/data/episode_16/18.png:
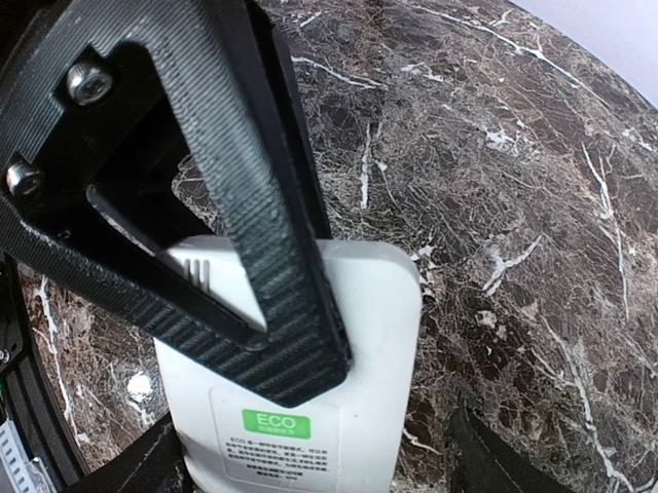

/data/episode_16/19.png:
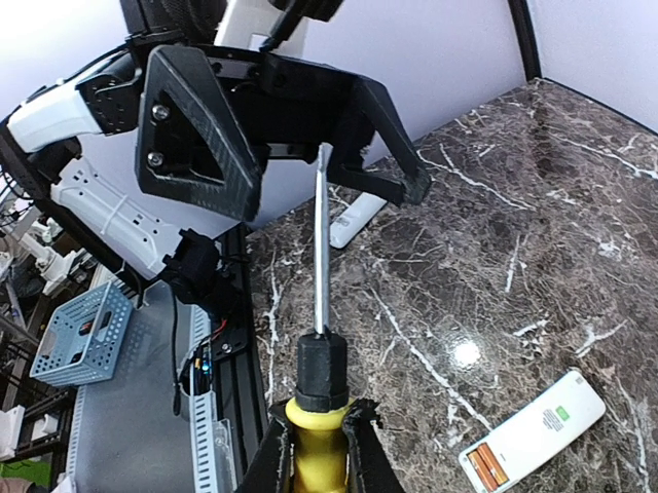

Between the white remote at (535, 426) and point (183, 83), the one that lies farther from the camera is the white remote at (535, 426).
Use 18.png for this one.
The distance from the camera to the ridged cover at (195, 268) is 6.2 centimeters.
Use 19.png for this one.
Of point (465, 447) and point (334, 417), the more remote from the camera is point (465, 447).
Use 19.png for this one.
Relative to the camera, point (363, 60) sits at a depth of 56.2 centimeters.
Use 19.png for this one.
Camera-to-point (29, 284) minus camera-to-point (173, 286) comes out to 203.5 centimeters.
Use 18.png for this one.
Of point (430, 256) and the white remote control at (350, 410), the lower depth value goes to the white remote control at (350, 410).
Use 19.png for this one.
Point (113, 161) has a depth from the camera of 57.3 centimeters.
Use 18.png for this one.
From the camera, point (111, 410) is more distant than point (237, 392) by 16.5 centimeters.
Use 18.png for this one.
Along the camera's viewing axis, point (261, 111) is 4.4 centimeters out.
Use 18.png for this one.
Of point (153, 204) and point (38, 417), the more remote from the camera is point (38, 417).
